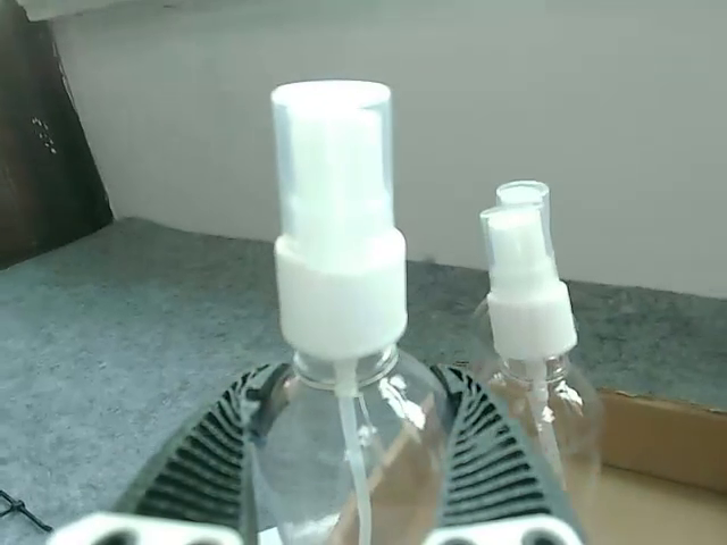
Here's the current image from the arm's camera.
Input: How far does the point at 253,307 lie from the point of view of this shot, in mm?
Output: 420 millimetres.
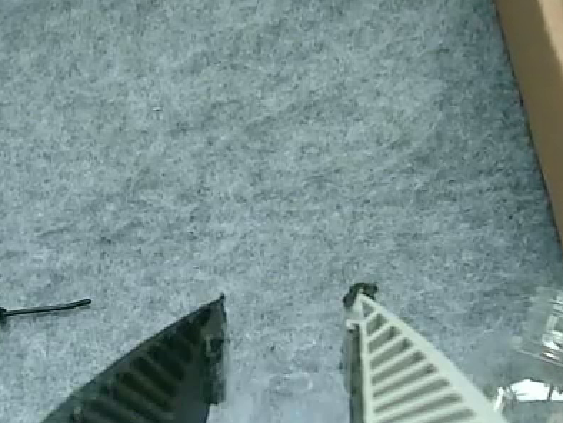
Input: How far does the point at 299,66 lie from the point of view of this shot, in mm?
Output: 220 millimetres.
